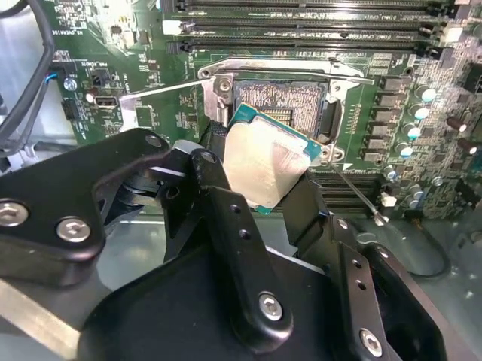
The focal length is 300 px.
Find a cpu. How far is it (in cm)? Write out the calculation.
Position in the image: (264, 162)
Edges: (225, 140), (296, 181)
Apparent size = √((296 - 225)² + (181 - 140)²) = 82 px
Real size ≈ 4.1 cm
Depth = focal length · real size / apparent size = 300 · 4.1 / 82 = 15.0 cm
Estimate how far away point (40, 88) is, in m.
0.162
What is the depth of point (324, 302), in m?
0.080
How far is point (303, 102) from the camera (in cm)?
19.2
